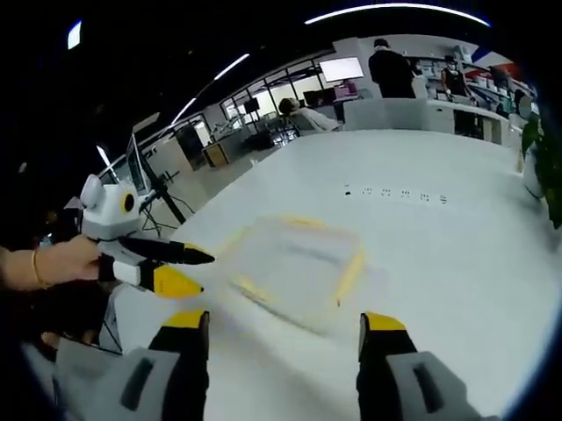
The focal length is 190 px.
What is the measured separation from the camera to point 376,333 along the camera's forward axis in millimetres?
71

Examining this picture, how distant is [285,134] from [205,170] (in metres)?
2.671

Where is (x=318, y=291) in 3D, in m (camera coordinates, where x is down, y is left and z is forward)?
(0.089, -0.048, 0.231)

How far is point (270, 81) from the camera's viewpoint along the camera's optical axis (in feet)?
14.446

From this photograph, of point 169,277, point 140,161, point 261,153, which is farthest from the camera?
point 261,153

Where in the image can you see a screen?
[342, 68]

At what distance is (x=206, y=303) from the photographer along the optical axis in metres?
0.275

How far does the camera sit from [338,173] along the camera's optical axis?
1.567 feet

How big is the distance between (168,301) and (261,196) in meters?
0.363

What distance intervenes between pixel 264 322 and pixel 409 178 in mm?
422

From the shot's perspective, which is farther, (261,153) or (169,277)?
(261,153)

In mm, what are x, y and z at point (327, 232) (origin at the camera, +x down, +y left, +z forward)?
(14, -78, 314)

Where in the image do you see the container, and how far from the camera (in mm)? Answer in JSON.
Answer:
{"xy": [294, 272], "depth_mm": 272}

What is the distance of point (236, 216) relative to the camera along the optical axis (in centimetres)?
48.2

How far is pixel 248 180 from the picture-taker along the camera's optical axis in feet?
2.225

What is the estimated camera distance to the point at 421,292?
168 mm

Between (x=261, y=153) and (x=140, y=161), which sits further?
(x=261, y=153)

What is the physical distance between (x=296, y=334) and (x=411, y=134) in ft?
2.760

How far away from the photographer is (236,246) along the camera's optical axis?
0.373 meters
